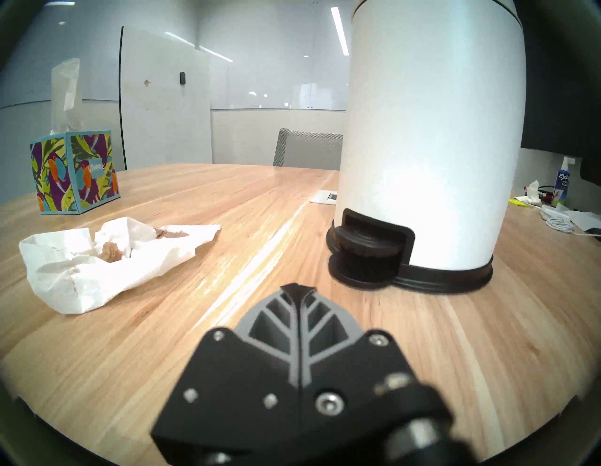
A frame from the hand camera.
Of the colourful tissue box at pixel (75, 170) and the white pedal bin at pixel (429, 130), the one nearer the lens is the white pedal bin.
The spot at (293, 41) sits 2328mm from the camera.
The spot at (230, 74) is at a depth of 2618mm.
Seen from the camera, the spot at (181, 51) lies at a depth of 2000mm.
The depth of the spot at (465, 141) is 138mm.
